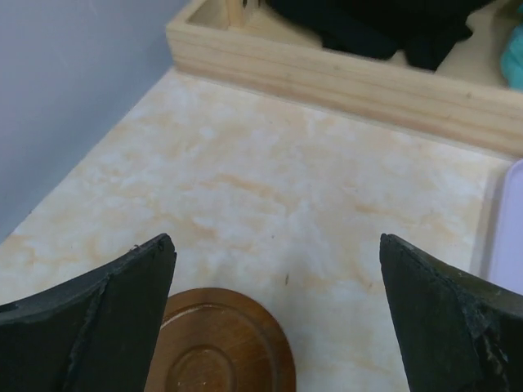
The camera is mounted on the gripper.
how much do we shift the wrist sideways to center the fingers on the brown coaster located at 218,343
For the brown coaster located at 218,343: 0.035 m left.
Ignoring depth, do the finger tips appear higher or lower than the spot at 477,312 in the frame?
The finger tips are higher in the frame.
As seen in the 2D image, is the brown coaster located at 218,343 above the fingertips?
No.
